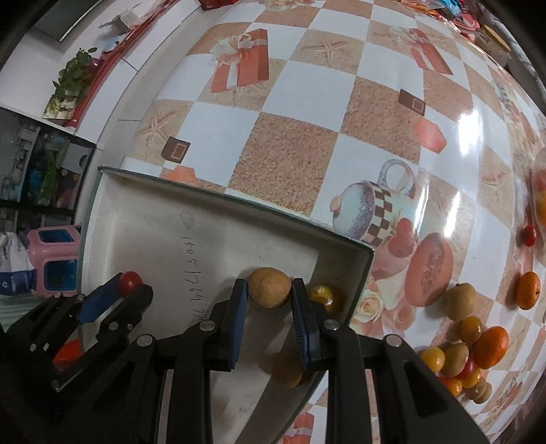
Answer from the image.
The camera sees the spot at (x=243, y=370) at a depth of 0.13 m.
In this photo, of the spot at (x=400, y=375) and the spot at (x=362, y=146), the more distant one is the spot at (x=362, y=146).
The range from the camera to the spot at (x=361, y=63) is 0.13 m.
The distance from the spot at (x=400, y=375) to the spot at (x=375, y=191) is 0.11 m.
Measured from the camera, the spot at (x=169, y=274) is 0.14 m away.
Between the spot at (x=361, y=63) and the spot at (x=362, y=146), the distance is 0.09 m.
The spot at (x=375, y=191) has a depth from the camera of 0.12 m.
